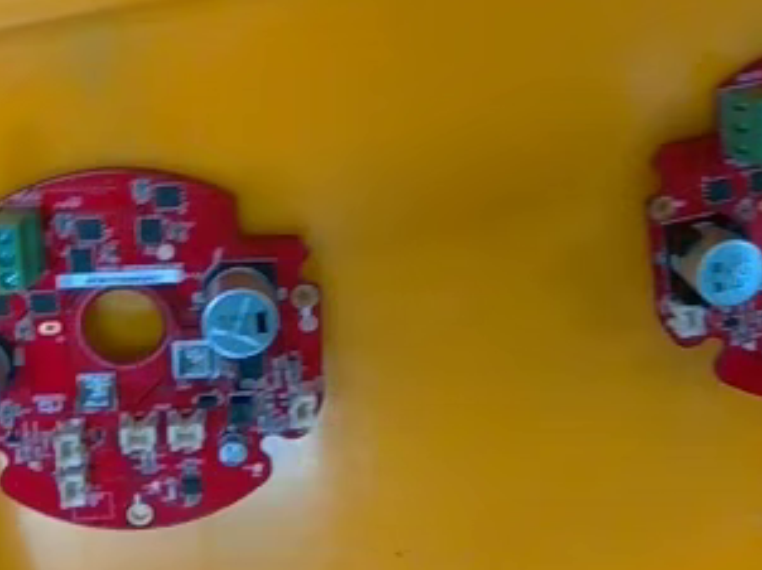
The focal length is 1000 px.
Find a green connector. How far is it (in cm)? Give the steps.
Position in the image: (16, 243)
Opposite edges: (17, 210), (17, 291)
Apparent size = 291 - 210 = 81 px
Actual size ≈ 1.7 cm
Depth = focal length * actual size / apparent size = 1000 * 1.7 / 81 = 21.0 cm
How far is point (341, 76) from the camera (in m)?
0.217
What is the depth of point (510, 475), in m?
0.269
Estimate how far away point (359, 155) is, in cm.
22.5
